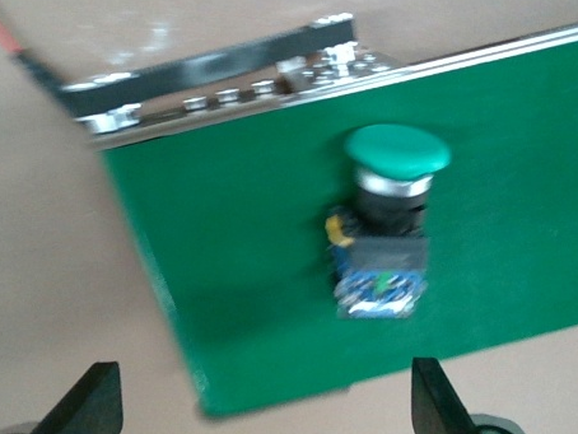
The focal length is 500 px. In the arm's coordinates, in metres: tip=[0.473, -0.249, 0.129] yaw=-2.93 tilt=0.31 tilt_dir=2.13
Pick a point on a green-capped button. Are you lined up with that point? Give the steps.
Green-capped button: at (400, 153)
Where the gripper would land: (261, 267)
Gap right in the picture ≈ 0.058 m
Gap up in the picture ≈ 0.055 m
Picture right, in the arm's axes = (cos(yaw), sin(yaw)) = (cos(-2.93), sin(-2.93)) = (-0.978, -0.210)
Picture up, in the arm's axes = (-sin(yaw), cos(yaw)) = (0.210, -0.978)
Move = gap right × picture right + gap up × picture up = 0.058 × (-0.978, -0.210) + 0.055 × (0.210, -0.978) = (-0.045, -0.066) m
Goal = tip + move = (0.473, -0.249) + (-0.045, -0.066) = (0.428, -0.315) m
Length of the move = √((-0.045)² + (-0.066)²) = 0.080 m
Lined up (within 0.02 m)? 0.080 ≥ 0.02, so no
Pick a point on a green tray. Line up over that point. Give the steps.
Green tray: at (567, 223)
Where the gripper would land: (261, 267)
Gap right in the picture ≈ 0.145 m
Gap up in the picture ≈ 0.013 m
Picture right, in the arm's axes = (cos(yaw), sin(yaw)) = (cos(-2.93), sin(-2.93)) = (-0.978, -0.210)
Picture up, in the arm's axes = (-sin(yaw), cos(yaw)) = (0.210, -0.978)
Move = gap right × picture right + gap up × picture up = 0.145 × (-0.978, -0.210) + 0.013 × (0.210, -0.978) = (-0.139, -0.043) m
Goal = tip + move = (0.473, -0.249) + (-0.139, -0.043) = (0.334, -0.292) m
Length of the move = √((-0.139)² + (-0.043)²) = 0.145 m
Lined up before moving (within 0.02 m)? 0.145 ≥ 0.02, so no
